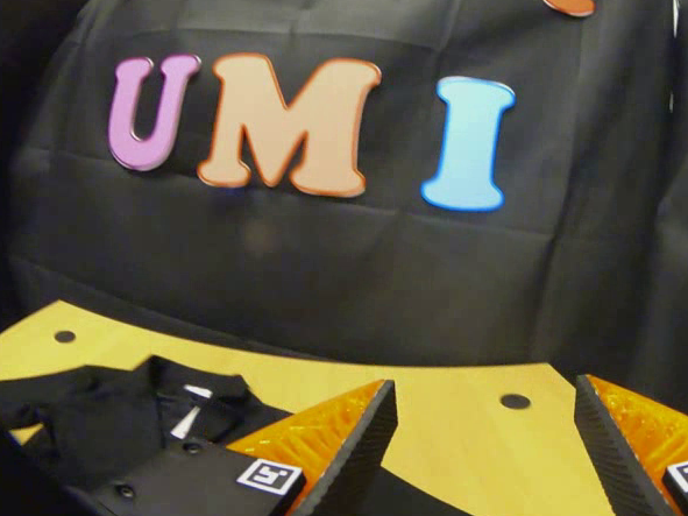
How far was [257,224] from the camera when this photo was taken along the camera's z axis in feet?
2.64

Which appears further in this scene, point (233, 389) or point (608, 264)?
point (608, 264)

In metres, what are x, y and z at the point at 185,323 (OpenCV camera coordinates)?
(-0.407, 0.177, 0.882)

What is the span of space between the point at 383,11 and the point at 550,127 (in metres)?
0.48

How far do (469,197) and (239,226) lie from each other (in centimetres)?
49.3

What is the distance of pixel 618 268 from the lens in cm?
70.8

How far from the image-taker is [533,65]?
0.66 m

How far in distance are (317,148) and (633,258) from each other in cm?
76.8

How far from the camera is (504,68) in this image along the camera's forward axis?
0.67 metres

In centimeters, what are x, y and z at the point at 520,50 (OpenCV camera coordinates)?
(34.7, -52.2, 66.0)

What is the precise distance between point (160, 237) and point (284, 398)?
1.732ft

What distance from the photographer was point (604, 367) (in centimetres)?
75.5

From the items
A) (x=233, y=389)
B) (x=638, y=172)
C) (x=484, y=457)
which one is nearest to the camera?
(x=484, y=457)

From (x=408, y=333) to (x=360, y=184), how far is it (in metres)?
0.36

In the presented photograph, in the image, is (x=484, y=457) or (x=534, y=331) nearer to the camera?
(x=484, y=457)

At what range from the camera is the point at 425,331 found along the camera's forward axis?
792 millimetres

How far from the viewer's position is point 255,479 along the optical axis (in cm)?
7.8

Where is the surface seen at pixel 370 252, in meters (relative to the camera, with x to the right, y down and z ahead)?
(0.055, -0.014, 0.780)

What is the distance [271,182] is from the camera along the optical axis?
2.572 feet

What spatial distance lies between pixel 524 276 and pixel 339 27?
2.428 ft

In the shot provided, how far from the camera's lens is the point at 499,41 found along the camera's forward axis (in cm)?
66.1

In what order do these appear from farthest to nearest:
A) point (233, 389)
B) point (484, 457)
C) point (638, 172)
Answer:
point (638, 172) → point (233, 389) → point (484, 457)

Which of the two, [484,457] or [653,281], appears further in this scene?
[653,281]
